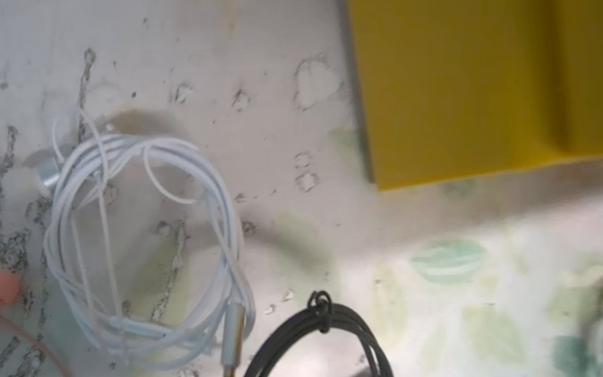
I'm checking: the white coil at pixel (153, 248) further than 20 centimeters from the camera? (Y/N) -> N
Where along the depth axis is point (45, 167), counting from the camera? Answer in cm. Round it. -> The z-distance from the camera to point (45, 167) is 12 centimeters.
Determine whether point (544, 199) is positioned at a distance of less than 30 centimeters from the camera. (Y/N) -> Y
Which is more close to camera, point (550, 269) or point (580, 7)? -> Between point (550, 269) and point (580, 7), the one closer to the camera is point (580, 7).
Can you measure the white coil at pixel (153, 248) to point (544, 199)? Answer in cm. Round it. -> A straight line from the white coil at pixel (153, 248) to point (544, 199) would be 18 centimeters long.
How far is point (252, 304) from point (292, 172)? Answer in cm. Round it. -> From point (252, 304) to point (292, 172) it is 5 centimeters.
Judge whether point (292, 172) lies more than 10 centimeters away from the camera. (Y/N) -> Y
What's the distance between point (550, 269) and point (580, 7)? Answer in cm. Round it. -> The distance from point (550, 269) to point (580, 7) is 14 centimeters.
